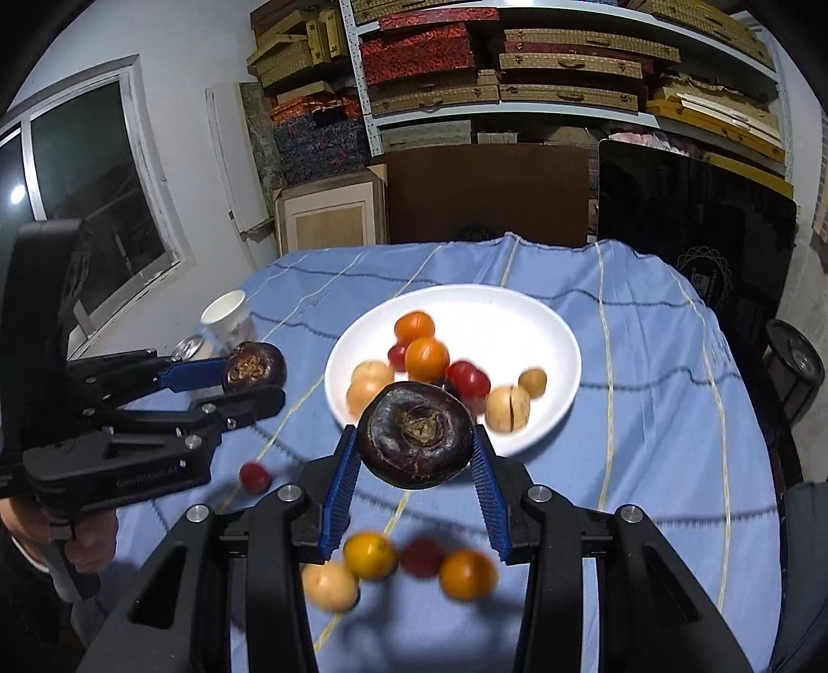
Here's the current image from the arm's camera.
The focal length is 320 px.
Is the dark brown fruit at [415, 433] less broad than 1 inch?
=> no
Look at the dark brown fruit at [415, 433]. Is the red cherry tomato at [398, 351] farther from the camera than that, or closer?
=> farther
